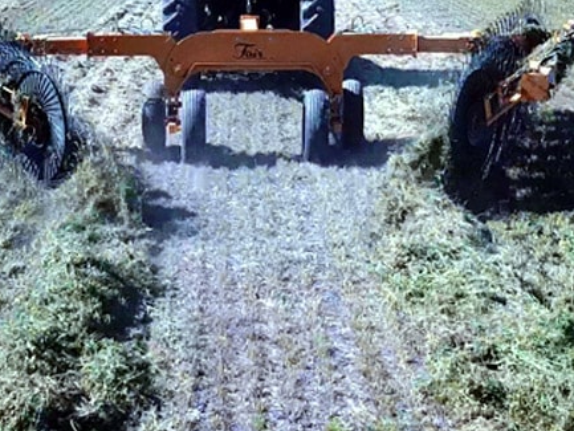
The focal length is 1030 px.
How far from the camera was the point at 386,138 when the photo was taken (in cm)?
957

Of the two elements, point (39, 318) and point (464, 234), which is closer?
point (39, 318)

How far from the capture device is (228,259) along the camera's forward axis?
22.1 feet

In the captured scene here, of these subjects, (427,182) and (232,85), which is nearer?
(427,182)

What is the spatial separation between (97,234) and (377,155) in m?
3.00

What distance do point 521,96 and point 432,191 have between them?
3.42 ft

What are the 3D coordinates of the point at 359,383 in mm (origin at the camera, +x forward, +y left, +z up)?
(5051, -353, -815)

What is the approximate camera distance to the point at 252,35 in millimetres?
8609

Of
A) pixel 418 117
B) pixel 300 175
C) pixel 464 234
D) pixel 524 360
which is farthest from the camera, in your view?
pixel 418 117

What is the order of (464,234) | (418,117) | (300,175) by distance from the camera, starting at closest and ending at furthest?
(464,234) → (300,175) → (418,117)

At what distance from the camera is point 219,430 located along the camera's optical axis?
4.62 metres

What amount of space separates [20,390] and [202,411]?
0.83m

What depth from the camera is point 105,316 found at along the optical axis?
564 centimetres

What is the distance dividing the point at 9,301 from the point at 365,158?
3.76m

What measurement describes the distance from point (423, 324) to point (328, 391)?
0.91 m

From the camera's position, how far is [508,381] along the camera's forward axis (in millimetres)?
4870

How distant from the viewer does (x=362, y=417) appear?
4.73m

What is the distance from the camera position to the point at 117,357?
203 inches

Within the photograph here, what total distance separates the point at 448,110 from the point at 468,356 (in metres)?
3.47

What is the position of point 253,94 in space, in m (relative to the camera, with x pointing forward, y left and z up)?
(11.56, 0.37, 1.35)

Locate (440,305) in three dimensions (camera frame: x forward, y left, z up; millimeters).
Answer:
(5812, -858, -503)

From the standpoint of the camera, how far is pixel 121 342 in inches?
215
